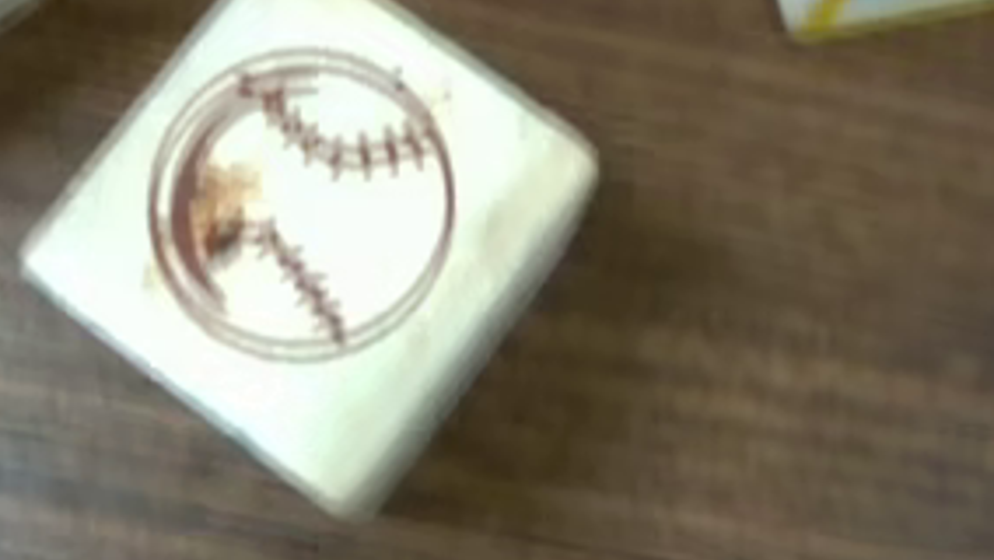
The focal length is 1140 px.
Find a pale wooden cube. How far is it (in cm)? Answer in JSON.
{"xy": [302, 236], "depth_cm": 8.0}
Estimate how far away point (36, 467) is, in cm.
10.7
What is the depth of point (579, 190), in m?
0.080
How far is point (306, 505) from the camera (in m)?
0.106
